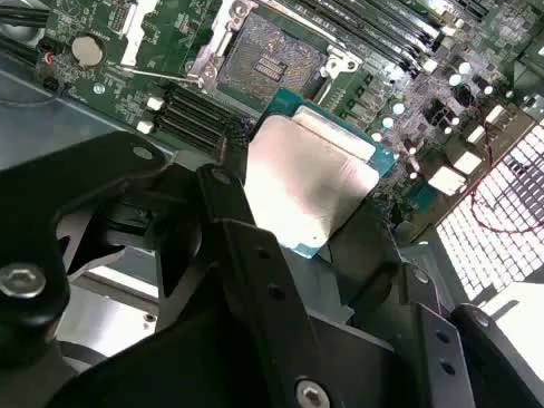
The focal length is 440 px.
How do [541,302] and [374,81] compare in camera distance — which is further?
[374,81]

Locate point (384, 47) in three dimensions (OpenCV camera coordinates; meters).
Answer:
(0.074, -0.104, 0.295)

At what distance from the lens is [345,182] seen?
14.4 centimetres

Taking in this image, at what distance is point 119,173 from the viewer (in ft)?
0.307

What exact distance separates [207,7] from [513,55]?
20.6 cm

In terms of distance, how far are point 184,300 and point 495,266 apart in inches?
9.22

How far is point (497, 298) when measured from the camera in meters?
0.243

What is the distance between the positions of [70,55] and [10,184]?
25.9cm

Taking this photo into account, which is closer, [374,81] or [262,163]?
[262,163]

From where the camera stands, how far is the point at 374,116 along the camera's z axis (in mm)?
323

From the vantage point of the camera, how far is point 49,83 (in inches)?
12.09

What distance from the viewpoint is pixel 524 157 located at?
28.5 centimetres

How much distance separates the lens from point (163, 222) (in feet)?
0.346

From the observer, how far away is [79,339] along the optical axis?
36.3 centimetres

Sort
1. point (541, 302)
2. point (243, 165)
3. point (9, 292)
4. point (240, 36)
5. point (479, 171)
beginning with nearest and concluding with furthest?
point (9, 292) → point (243, 165) → point (541, 302) → point (240, 36) → point (479, 171)

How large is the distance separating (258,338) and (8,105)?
0.281m

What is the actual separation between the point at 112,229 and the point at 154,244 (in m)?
0.011

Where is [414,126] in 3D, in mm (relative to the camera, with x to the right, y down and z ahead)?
(105, -57, 328)

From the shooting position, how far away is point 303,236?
152 millimetres

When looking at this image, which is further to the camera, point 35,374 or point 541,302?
point 541,302

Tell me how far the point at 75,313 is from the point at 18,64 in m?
0.205

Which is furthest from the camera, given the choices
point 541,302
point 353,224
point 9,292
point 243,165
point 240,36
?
point 240,36

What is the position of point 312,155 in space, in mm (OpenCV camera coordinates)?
(13, -15, 139)
